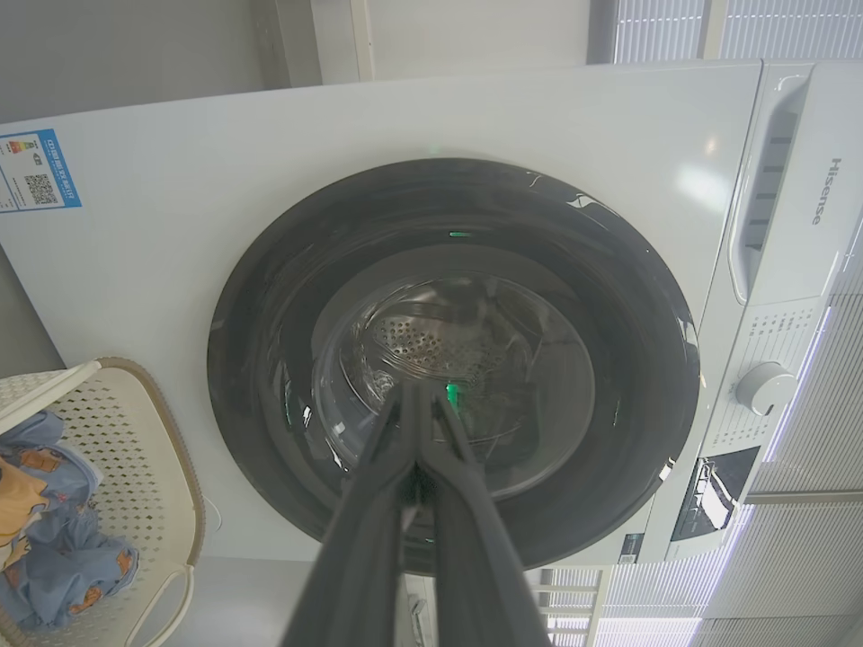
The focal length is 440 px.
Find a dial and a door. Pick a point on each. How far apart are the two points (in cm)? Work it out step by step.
Dial: at (763, 386), depth ≈ 45.4 cm
Door: at (451, 359), depth ≈ 48.8 cm
Gap in the image plane ≈ 32.4 cm
Depth gap = 48.8 - 45.4 = 3.4 cm
Straight-line distance = √(gap in the image plane² + depth gap²) = √(32.4² + 3.4²) = 32.6 cm
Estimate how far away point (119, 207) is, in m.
0.389
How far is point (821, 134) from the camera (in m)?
0.354
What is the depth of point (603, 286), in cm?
37.3
